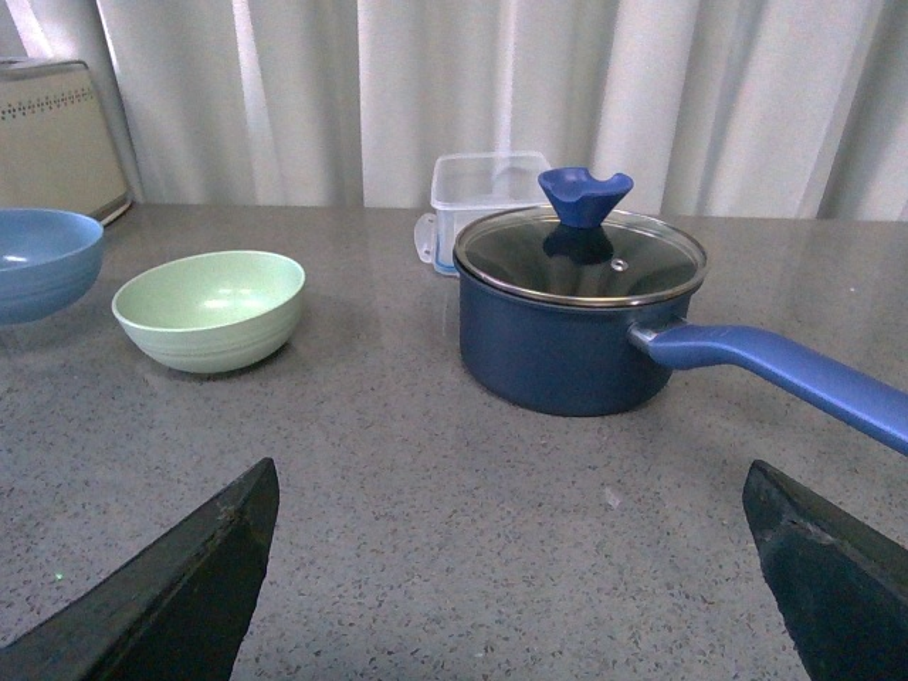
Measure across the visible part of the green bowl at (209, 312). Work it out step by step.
Actual size ≈ 12.6 cm
Edge pixels: (114, 312), (300, 312)
Size in the image = 300 − 114 = 186 px
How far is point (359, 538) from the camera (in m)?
0.288
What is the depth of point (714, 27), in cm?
63.2
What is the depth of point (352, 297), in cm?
52.9
